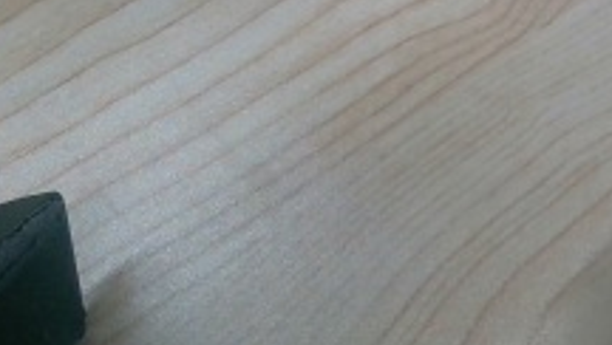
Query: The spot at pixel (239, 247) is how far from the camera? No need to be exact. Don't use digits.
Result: Ten centimetres
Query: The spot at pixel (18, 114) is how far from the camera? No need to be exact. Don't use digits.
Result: Twelve centimetres
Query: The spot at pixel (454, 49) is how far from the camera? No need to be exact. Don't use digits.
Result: Twelve centimetres
